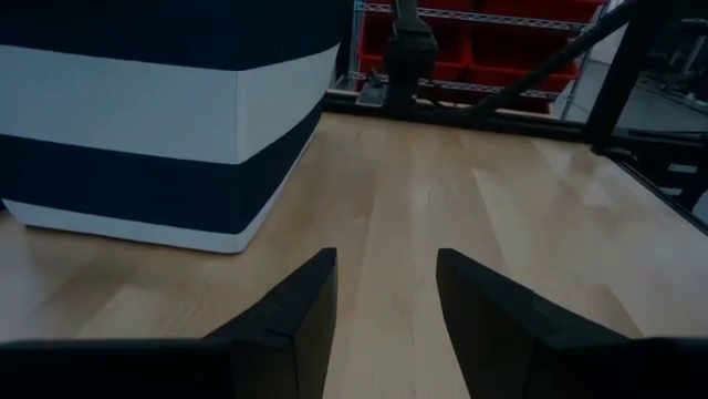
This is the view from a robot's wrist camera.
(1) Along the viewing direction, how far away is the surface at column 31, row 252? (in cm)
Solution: 28.3 cm
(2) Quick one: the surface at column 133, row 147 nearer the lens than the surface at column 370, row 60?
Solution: yes
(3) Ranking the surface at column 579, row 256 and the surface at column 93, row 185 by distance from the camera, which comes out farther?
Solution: the surface at column 579, row 256
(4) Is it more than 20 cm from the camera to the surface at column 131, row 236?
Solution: yes
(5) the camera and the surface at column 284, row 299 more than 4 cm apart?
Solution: yes
